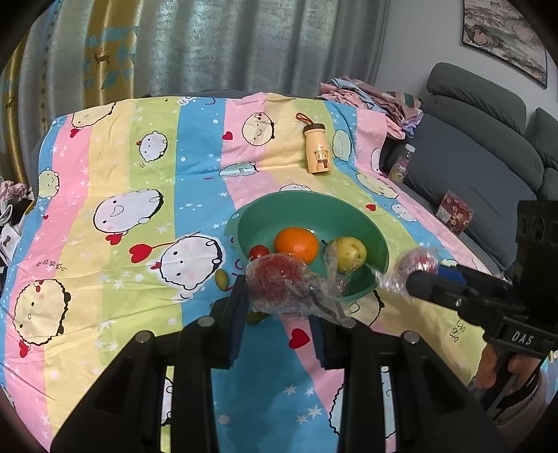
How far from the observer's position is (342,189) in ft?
1.765

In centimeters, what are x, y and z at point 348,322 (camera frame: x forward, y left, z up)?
(7.6, -2.8, -3.8)

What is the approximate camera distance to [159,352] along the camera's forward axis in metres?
0.062

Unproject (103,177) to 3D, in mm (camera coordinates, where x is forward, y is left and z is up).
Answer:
(386, 437, 126)

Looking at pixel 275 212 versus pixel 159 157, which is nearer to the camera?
pixel 275 212

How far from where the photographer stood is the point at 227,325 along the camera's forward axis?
7.7 centimetres

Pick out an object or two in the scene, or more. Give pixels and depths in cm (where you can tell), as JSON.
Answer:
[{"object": "grey sofa", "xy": [471, 157]}, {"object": "red packet", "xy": [453, 213], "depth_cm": 52.5}, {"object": "small tomato", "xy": [259, 252]}, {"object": "yellow bear bottle", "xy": [316, 150], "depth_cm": 54.8}, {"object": "yellow-green fruit", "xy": [349, 254], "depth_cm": 28.9}, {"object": "striped cartoon cloth", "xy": [140, 174], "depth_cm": 43.7}]

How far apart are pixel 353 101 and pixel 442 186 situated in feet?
1.482

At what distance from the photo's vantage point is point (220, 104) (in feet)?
1.602

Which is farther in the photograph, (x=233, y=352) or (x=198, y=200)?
(x=198, y=200)

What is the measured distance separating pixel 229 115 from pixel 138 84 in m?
0.553

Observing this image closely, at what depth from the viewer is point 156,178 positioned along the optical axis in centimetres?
46.0

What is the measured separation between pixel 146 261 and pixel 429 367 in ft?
1.131

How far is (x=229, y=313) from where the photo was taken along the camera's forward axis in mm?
85

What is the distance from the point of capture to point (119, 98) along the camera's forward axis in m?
0.570

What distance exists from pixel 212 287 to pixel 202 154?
0.365 m

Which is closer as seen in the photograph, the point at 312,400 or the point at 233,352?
the point at 233,352

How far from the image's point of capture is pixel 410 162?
68.2 centimetres
